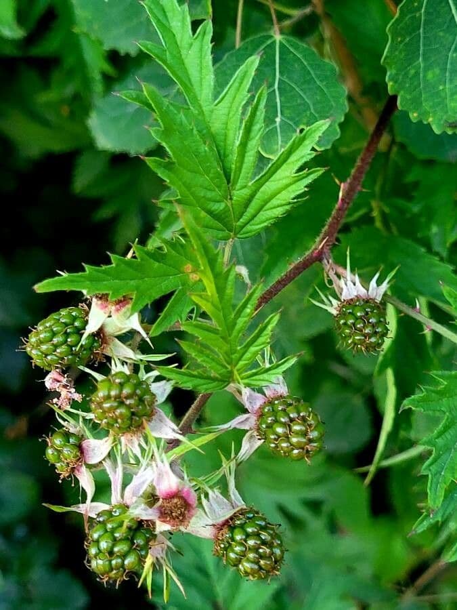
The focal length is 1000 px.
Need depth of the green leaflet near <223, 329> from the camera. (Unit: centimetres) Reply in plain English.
20.1cm from the camera.
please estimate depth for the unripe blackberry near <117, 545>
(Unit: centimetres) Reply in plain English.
It's roughly 19.6cm from the lens.
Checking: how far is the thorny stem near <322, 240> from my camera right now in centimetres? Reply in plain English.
It's 23.7cm away.
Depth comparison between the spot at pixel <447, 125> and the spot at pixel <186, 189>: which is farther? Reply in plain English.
The spot at pixel <447, 125> lies farther out.
